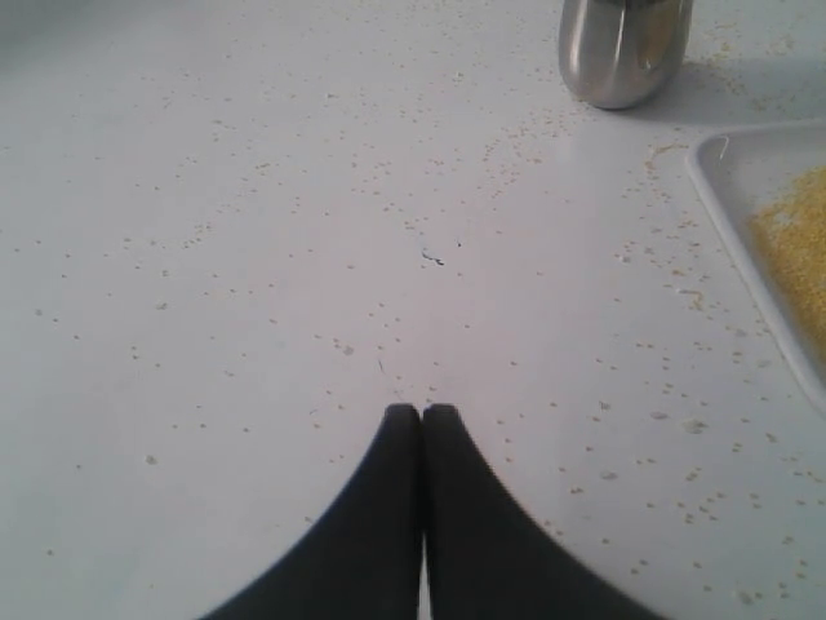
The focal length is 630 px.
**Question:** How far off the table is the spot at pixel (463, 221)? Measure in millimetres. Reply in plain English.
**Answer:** Relative to the table, the height of the spot at pixel (463, 221) is 0 millimeters.

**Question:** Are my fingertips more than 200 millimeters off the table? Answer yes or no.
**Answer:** No.

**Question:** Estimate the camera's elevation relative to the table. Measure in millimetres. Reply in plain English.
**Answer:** The lens's height over the table is 231 millimeters.

